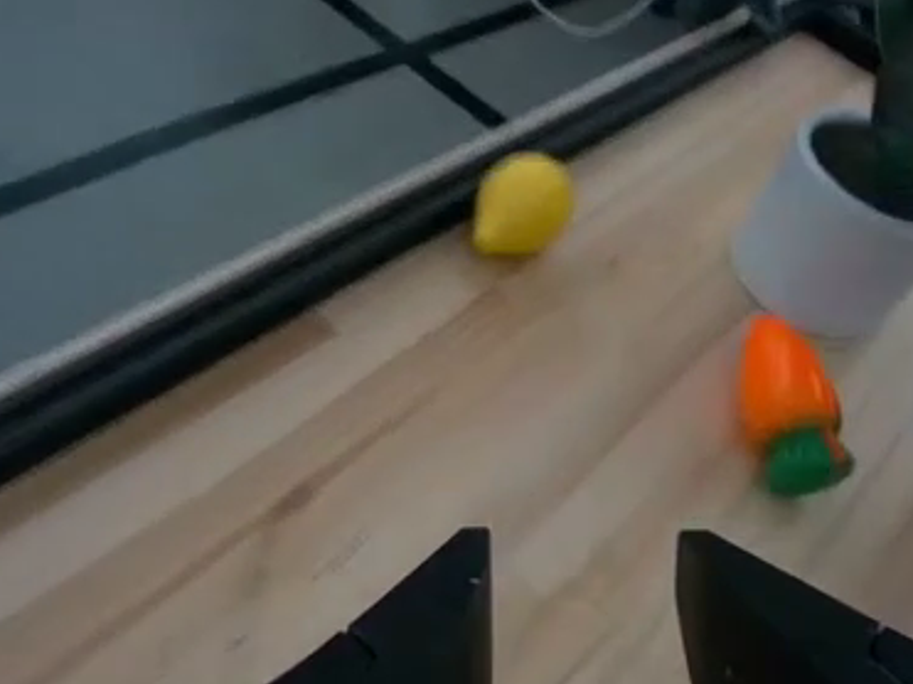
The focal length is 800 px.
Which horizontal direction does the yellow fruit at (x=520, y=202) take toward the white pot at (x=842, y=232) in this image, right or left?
Right
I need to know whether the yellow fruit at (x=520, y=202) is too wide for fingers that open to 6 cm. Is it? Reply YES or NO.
NO
